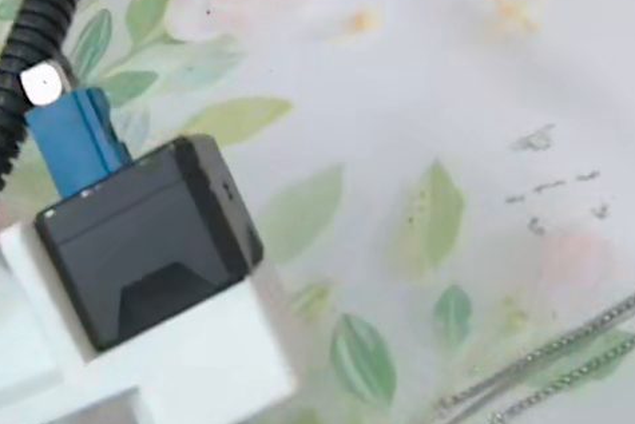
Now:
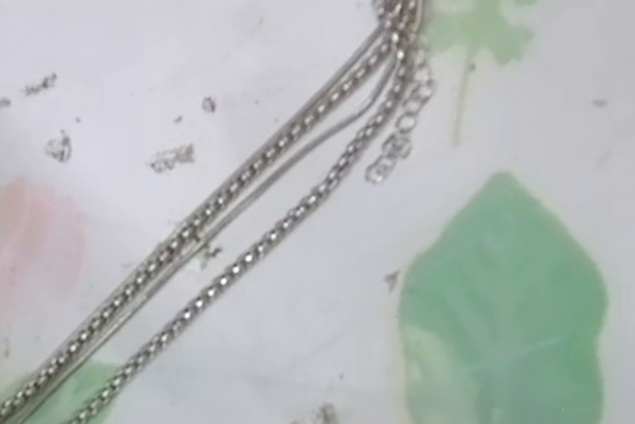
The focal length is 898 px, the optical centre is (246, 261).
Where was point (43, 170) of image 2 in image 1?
[587, 222]
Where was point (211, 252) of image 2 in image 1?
out of view
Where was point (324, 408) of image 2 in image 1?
out of view
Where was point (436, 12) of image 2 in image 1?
out of view
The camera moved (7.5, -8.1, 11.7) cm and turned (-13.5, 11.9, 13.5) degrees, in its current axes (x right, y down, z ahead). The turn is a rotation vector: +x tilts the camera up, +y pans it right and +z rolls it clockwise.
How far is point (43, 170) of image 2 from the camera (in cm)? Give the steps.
Match in image 1: (587, 222)
Lens distortion: small
Without the rotation = (587, 222) rotated by (13.5, -11.9, -13.5) degrees = (355, -45)
Shift in x = 355 − 43 = 312 px
Pixels from centre = 355 − 246 = 109 px
Depth = (focal length × move right − pixels from centre × move ahead) / shift = (898 × 7.5 − 109 × 11.7) / 312 = (6735 − 1275.3) / 312 = 5459.7 / 312 = 17.5 cm
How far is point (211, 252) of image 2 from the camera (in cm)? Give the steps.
Match in image 1: out of view, so can't triangulate
Depth by eye ≈ 15.6 cm
